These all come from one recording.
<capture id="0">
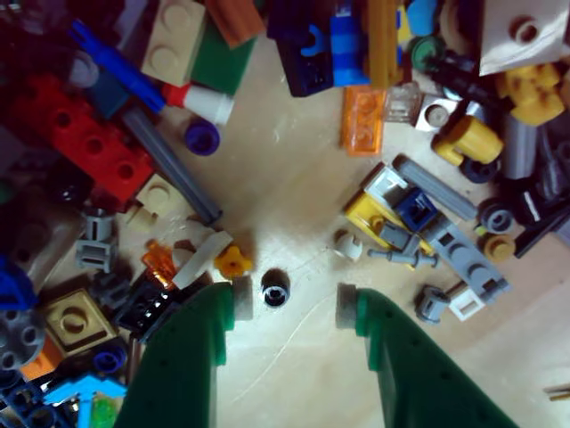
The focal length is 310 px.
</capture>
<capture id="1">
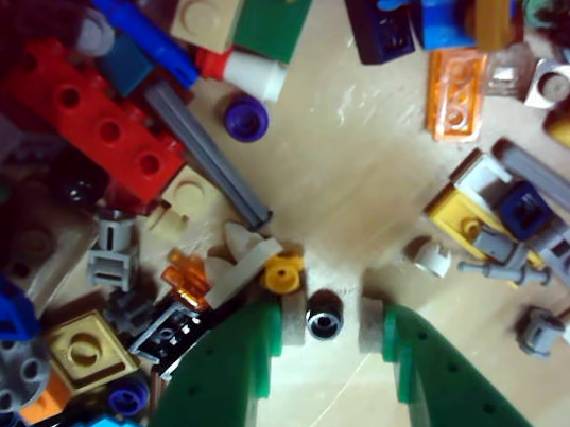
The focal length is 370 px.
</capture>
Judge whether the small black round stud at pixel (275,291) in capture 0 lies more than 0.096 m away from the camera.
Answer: Yes.
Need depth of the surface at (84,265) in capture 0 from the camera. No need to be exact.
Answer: About 0.13 m.
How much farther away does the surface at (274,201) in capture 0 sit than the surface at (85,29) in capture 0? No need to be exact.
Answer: Roughly 0.03 m.
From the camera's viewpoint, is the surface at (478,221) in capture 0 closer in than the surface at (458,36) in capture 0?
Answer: No.
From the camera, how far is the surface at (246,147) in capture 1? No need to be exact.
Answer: 0.12 m or so.
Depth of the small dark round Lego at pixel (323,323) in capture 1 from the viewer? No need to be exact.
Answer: Roughly 0.14 m.
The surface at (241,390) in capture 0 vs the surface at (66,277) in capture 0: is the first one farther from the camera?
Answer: Yes.
